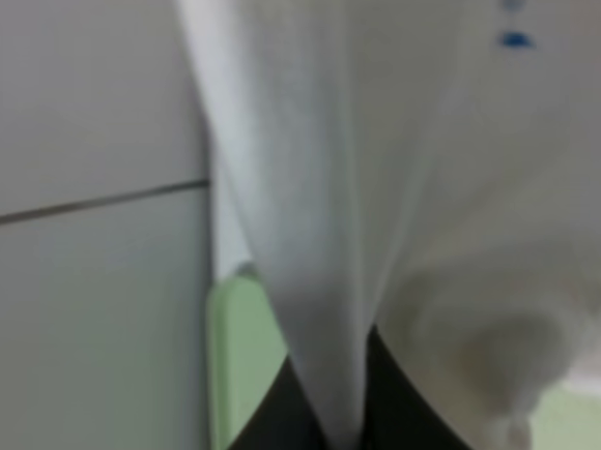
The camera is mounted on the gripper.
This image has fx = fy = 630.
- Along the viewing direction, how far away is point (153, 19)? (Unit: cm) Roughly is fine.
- It's 37 centimeters away.
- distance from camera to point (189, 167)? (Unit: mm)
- It's 409 millimeters away.
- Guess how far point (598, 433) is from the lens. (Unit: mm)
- 268 millimeters from the camera.
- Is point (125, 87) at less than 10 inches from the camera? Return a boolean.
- False
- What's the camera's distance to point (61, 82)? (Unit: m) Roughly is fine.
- I'd estimate 0.33 meters.
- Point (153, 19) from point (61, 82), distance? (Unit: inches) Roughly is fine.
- Around 3 inches.
